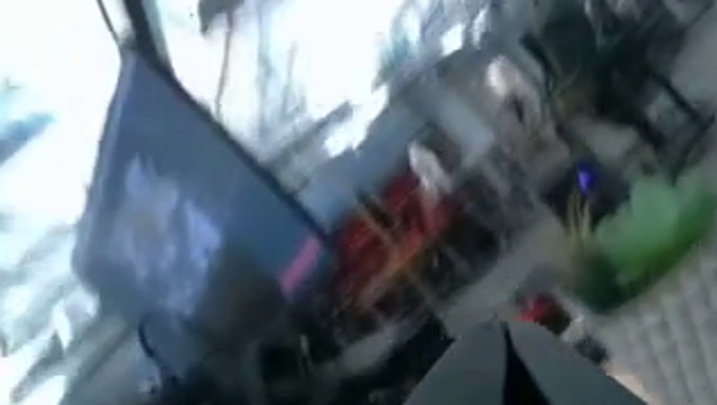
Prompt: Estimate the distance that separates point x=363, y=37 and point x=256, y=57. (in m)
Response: 0.51

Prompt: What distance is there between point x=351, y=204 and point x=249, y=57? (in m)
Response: 0.84

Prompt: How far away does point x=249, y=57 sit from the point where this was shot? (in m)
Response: 3.56

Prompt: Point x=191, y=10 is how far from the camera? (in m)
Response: 3.43

